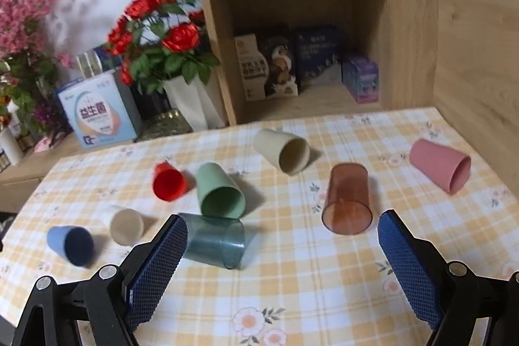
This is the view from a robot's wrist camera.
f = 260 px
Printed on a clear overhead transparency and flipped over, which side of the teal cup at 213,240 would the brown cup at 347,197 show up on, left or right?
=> Left.
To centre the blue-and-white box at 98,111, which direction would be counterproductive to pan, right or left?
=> Right.
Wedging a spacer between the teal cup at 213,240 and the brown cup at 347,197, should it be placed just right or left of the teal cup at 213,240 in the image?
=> Right.
